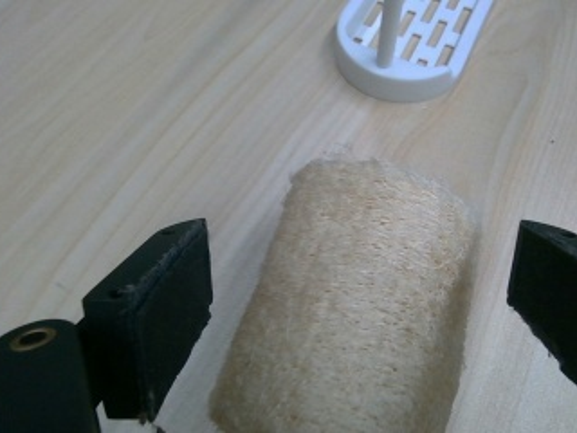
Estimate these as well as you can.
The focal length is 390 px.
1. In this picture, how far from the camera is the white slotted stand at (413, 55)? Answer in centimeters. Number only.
19.6
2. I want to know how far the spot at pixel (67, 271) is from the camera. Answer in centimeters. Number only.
16.8
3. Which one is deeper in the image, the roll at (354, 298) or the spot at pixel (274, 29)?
spot at pixel (274, 29)
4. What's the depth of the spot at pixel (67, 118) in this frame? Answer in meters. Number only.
0.202
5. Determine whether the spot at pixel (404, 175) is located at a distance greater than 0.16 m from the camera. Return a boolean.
False
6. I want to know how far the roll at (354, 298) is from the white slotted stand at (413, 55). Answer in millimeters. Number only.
155
